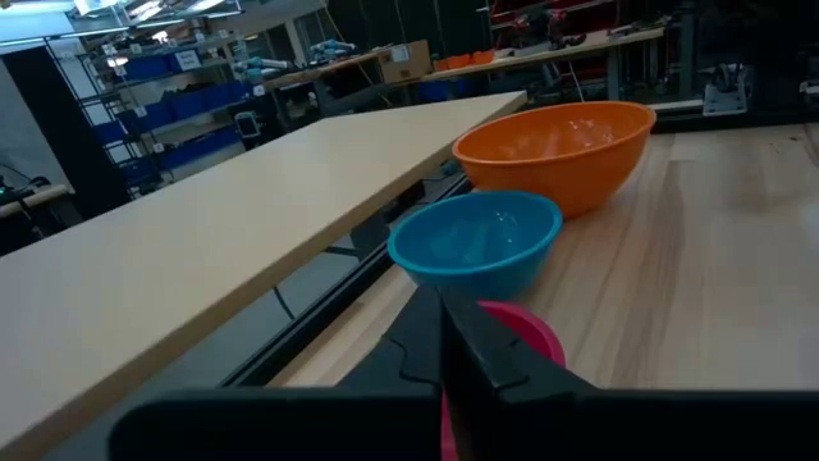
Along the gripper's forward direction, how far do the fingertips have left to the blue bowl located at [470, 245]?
29.2cm
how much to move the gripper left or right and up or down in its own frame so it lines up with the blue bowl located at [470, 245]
right 4.6cm / down 9.7cm
